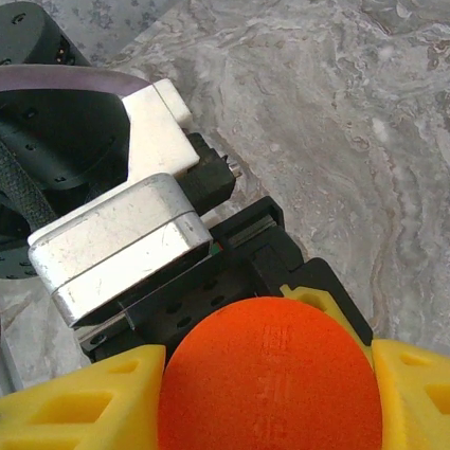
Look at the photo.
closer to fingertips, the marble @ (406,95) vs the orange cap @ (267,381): the orange cap
